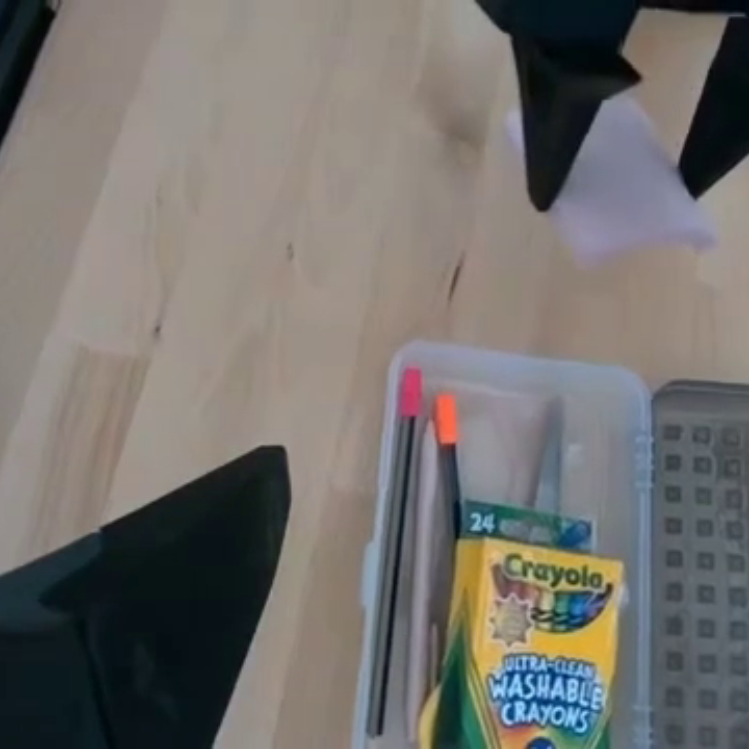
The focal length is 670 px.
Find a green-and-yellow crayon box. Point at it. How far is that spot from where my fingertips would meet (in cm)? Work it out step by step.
Where the fingertips would meet: at (529, 492), depth ≈ 10.9 cm
Green-and-yellow crayon box: at (531, 623), depth ≈ 27.9 cm
Ahead = object depth - fingertip depth = 27.9 - 10.9 = 17.0 cm
Right of the fingertips ≈ 1.7 cm
Down from the fingertips ≈ 8.4 cm
Total distance = √(ahead² + right² + down²) = √(17.0² + 1.7² + 8.4²) = 19.0 cm
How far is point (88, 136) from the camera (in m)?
0.335
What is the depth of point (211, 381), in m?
0.319
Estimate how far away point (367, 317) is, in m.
0.348
